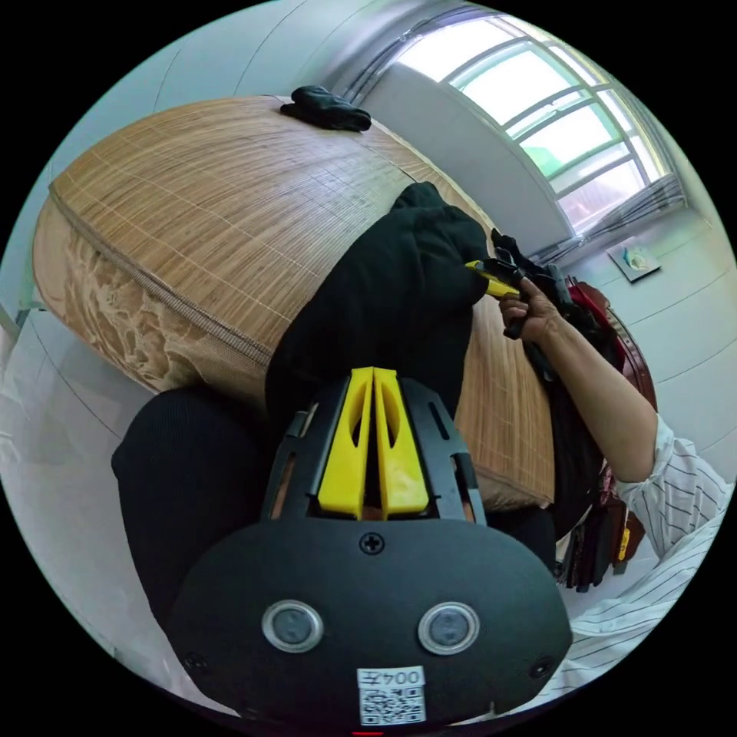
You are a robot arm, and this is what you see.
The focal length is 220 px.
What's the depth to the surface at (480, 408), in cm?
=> 37.0 cm.
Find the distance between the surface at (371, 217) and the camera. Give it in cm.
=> 36.0 cm.
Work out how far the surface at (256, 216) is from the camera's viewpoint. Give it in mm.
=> 220 mm.
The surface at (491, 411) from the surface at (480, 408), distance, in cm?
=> 4.6 cm.
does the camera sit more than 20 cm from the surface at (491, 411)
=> Yes.
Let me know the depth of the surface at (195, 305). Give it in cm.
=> 15.8 cm.
